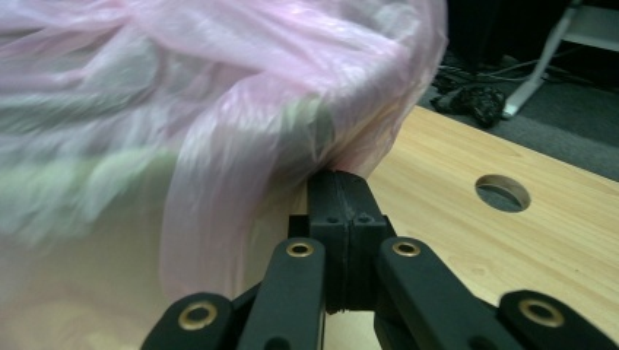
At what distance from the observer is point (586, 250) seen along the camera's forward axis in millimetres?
261

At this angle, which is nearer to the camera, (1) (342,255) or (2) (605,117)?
(1) (342,255)

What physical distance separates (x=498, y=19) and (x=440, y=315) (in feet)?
5.508

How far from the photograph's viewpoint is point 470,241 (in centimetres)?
27.0

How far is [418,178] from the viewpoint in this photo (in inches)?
12.75

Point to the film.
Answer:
(241, 190)

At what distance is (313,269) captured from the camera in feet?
0.208

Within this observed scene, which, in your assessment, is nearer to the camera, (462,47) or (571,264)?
(571,264)

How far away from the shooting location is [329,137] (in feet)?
0.329

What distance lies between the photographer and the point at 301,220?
91 millimetres

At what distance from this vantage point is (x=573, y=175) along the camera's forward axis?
32.0 centimetres

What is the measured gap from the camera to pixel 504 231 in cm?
27.6

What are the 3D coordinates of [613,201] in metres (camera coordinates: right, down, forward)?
(0.285, 0.025, 0.295)

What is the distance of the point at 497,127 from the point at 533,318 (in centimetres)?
158.6

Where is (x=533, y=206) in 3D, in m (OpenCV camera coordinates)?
(0.210, 0.029, 0.295)

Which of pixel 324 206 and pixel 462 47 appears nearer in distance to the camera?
pixel 324 206

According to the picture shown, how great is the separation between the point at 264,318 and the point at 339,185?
0.183 ft

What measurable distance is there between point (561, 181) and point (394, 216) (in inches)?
6.99
